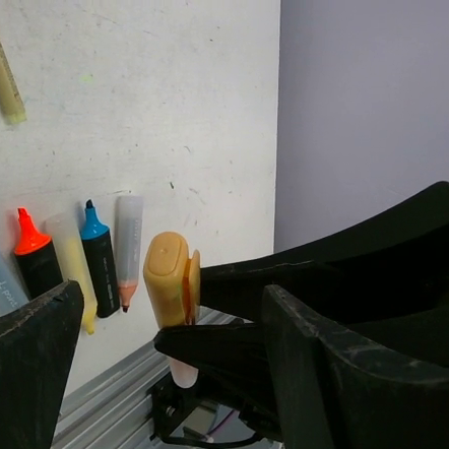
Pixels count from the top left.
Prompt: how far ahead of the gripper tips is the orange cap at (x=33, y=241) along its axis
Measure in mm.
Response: 87

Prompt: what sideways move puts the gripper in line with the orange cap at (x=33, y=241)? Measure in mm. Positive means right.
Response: -95

